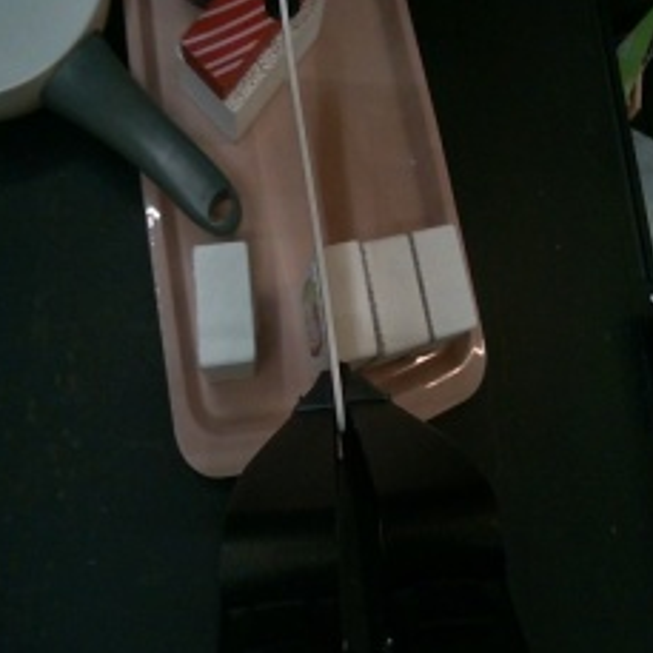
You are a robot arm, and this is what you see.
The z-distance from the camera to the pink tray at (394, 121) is 0.246 m.
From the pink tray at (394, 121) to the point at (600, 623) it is 0.225 m.
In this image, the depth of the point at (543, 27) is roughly 0.284 m.
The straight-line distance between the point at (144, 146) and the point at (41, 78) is 0.045 m.
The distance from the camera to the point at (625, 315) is 0.259 m.
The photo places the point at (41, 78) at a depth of 0.184 m.
